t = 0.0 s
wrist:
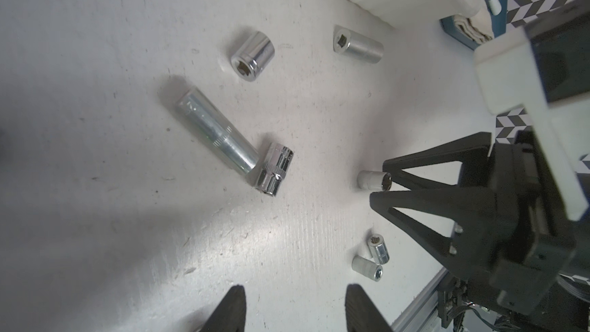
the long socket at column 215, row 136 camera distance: 114 mm
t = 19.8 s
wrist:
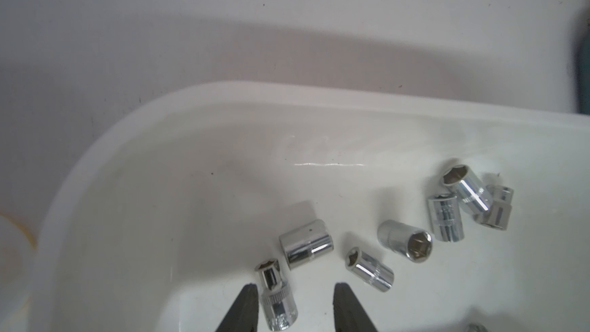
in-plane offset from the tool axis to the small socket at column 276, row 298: left 2 mm; down 35 mm
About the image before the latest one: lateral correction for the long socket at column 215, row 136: left 32 mm
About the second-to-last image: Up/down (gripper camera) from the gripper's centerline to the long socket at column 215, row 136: up
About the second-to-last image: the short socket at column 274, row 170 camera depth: 138 mm
